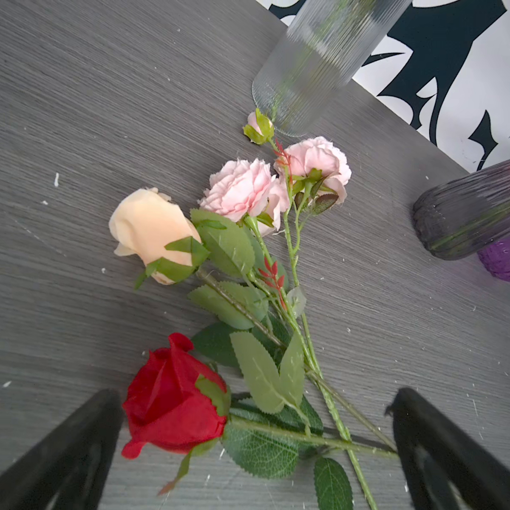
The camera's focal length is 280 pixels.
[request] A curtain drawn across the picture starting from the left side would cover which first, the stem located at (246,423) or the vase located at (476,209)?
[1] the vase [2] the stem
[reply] 2
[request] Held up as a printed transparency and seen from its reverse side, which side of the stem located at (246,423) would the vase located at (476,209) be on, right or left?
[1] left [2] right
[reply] 1
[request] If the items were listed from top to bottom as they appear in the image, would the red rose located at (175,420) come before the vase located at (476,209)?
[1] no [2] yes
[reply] 1
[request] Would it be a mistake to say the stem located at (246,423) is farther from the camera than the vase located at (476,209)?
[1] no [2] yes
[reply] 2
